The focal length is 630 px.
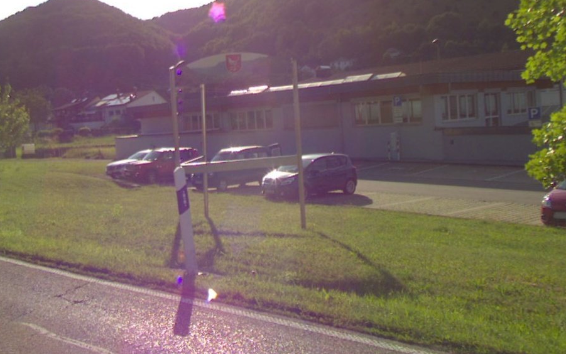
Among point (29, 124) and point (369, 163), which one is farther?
point (369, 163)

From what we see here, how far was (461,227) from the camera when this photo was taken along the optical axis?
54.1 ft

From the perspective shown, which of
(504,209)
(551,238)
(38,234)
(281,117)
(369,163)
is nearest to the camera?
(38,234)

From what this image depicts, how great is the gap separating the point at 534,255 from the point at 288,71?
5.55m

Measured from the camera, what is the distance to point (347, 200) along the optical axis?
2411 centimetres

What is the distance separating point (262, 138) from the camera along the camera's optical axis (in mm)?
46803

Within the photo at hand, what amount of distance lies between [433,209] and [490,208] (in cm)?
172

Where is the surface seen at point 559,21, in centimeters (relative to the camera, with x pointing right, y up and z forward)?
(436, 246, 1083)

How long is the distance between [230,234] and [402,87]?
28.3 meters

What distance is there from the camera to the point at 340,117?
41544 mm

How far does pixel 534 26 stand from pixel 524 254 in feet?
12.0

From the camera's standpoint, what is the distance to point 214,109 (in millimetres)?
50558

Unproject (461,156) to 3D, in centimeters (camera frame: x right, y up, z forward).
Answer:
(956, 116, 3660)

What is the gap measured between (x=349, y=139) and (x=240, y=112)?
10.5 meters

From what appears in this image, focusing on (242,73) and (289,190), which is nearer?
(242,73)

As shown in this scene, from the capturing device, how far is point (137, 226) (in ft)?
38.6

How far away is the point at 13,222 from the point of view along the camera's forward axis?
40.0 feet

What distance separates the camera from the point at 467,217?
64.6 ft

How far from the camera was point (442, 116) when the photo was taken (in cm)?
3757

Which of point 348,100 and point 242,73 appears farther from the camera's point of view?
point 348,100

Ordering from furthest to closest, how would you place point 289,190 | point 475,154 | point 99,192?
point 475,154
point 99,192
point 289,190

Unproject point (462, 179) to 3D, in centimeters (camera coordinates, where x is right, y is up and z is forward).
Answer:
(811, -4, 3098)

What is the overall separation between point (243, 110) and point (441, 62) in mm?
25781
